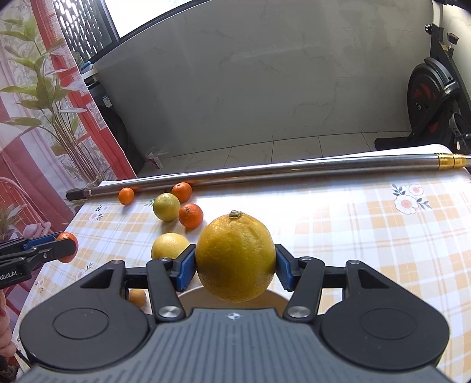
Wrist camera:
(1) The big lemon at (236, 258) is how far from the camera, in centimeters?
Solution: 10.8 centimeters
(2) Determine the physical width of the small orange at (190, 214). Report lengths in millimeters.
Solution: 38 millimeters
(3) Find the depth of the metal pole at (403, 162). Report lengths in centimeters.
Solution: 27.7 centimeters
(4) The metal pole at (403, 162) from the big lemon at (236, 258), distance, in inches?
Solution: 13.1 inches
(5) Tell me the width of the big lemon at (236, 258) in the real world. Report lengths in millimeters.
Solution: 45 millimeters
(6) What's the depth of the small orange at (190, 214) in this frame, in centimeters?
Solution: 32.6 centimeters
